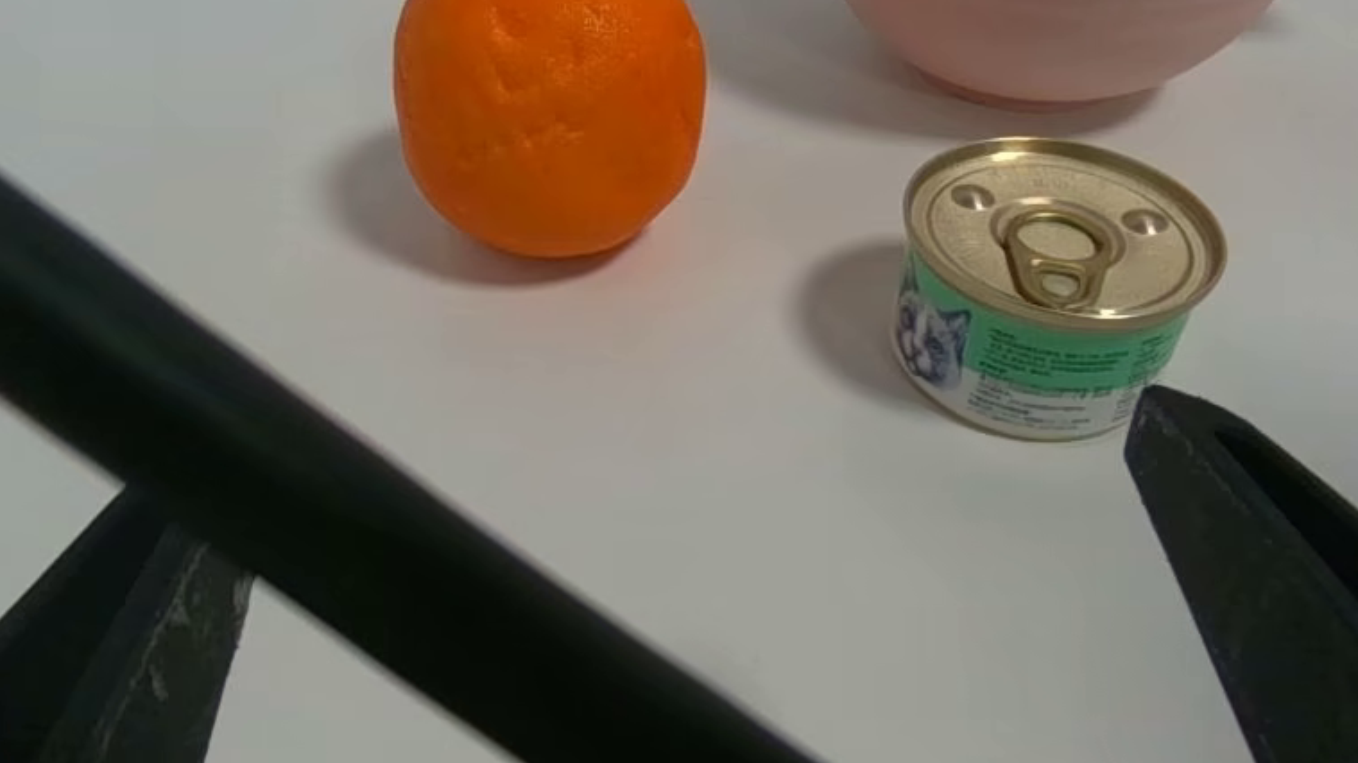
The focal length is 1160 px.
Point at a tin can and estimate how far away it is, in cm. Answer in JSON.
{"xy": [1063, 239], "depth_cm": 24.1}
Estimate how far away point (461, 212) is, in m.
0.268
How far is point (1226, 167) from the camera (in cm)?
32.4
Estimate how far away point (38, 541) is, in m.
0.229
